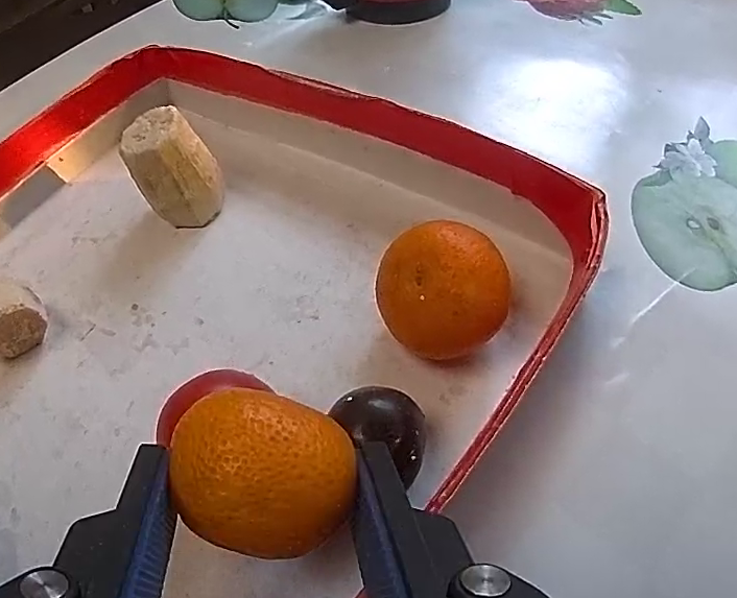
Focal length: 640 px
In camera coordinates, the loose orange at (443,290) has a depth of 15.5 centimeters.
Of the two, the point at (539,415) and the dark plum at (383,426), the farther is the point at (539,415).
From where the picture was taken, the fruit-print tablecloth at (712,468) is about 14.7 centimeters away.
The z-distance from the camera to the point at (473,184) is 19.9 centimeters.
